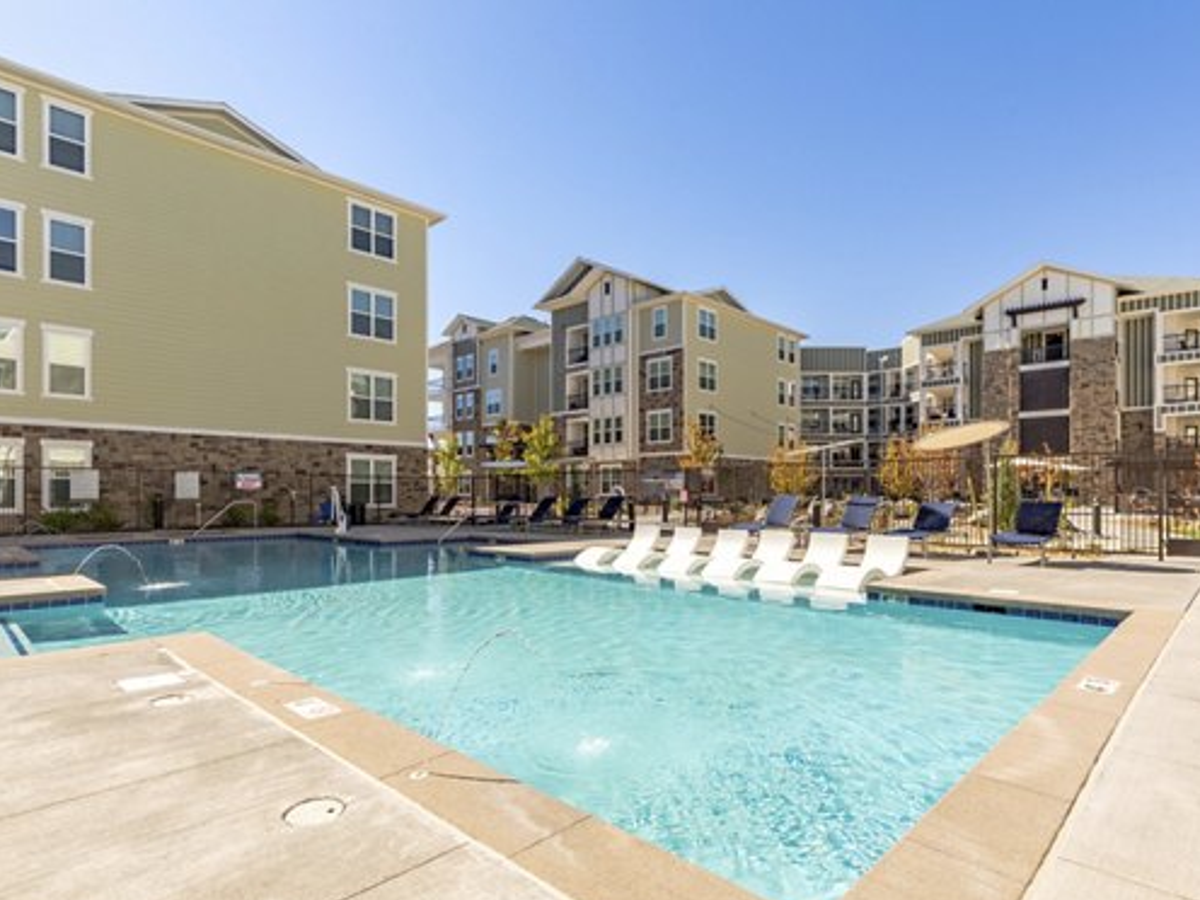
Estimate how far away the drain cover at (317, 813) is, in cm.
268.8
